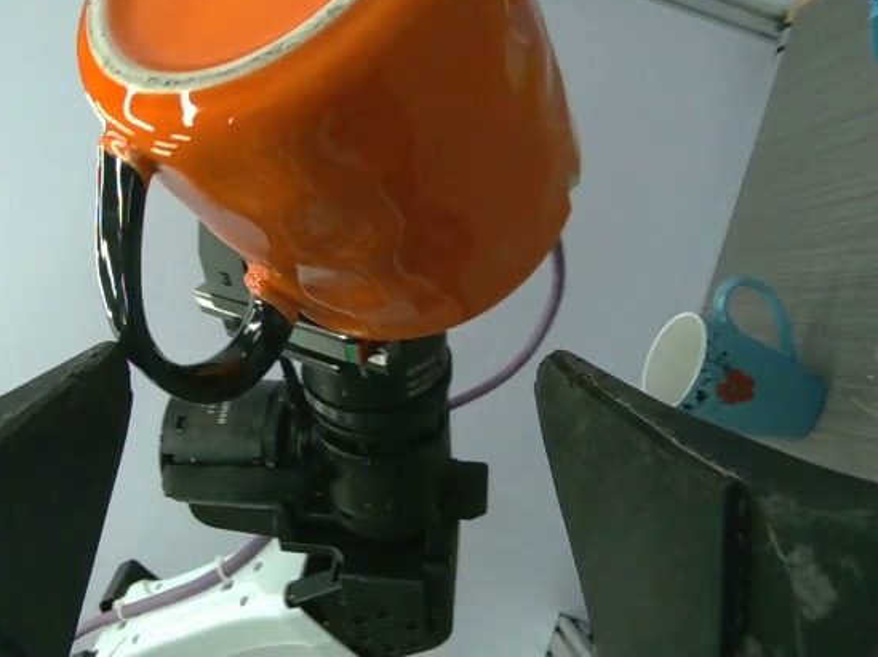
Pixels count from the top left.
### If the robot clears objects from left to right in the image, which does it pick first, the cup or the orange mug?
The orange mug.

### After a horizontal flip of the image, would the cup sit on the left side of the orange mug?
Yes.

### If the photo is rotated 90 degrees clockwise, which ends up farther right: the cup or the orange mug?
The orange mug.

